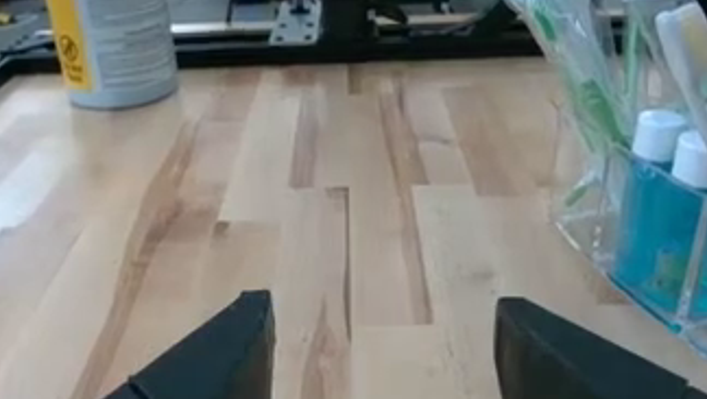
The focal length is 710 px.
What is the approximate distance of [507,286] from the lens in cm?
40.0

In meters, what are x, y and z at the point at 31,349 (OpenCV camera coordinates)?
(-0.168, 0.078, 0.358)

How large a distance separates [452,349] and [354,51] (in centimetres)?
44.0

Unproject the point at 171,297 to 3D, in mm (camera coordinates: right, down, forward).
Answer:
(-103, 55, 392)

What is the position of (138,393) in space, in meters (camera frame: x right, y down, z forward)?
(-0.022, 0.020, 0.072)

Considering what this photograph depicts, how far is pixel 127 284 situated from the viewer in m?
0.402

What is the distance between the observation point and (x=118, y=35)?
1.938 ft

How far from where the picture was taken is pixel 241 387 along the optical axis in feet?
0.262

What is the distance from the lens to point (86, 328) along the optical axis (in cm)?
37.3

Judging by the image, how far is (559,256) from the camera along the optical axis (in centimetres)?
42.6

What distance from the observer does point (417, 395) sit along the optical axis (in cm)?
32.7

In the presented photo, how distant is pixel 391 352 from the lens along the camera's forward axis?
35.1cm

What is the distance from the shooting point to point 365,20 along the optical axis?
0.743 metres

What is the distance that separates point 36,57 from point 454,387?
577mm
